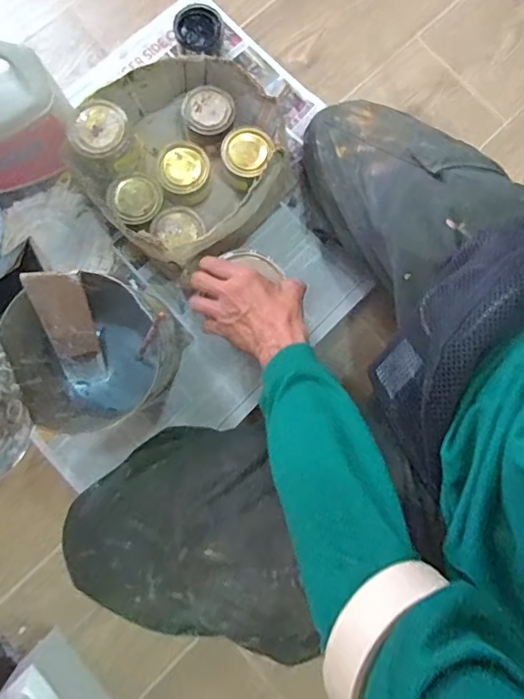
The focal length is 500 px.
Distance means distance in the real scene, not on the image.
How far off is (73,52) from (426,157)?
600 millimetres

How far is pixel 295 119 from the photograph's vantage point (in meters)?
0.72

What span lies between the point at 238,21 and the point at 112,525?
73.0 cm

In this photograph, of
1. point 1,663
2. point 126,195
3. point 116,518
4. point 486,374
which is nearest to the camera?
point 486,374

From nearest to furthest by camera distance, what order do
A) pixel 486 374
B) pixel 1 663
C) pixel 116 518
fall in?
pixel 486 374, pixel 116 518, pixel 1 663

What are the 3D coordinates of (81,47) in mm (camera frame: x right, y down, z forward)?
(-295, -491, 731)

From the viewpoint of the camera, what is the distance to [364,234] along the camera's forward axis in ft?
1.88

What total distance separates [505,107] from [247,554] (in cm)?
73.6

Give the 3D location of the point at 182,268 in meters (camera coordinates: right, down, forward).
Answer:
(-0.103, -0.110, 0.644)

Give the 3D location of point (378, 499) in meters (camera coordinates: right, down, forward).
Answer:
(0.079, 0.095, 0.370)

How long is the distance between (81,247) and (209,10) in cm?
39.3

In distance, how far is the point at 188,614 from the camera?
0.52 meters

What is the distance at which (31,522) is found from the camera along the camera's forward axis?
721 mm

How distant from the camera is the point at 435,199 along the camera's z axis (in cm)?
48.1

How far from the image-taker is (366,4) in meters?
0.74

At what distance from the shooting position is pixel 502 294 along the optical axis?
1.259ft

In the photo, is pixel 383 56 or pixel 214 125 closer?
pixel 214 125

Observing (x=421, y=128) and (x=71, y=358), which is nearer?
(x=421, y=128)

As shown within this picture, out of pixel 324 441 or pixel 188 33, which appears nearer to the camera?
pixel 324 441

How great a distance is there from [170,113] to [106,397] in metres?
0.42

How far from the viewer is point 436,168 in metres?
0.49

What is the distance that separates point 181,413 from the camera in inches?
28.65

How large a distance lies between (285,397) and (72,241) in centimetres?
43.9
